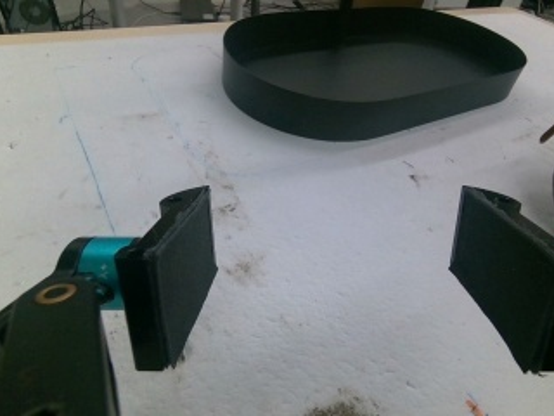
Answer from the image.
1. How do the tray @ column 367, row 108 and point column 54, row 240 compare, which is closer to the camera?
point column 54, row 240
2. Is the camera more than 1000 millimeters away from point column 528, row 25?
no
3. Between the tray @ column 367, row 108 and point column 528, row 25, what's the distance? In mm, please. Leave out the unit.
478
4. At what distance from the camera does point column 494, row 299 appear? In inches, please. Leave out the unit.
3.4
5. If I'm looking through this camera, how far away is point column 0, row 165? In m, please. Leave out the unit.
0.204
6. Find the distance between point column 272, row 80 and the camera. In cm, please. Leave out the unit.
30.3
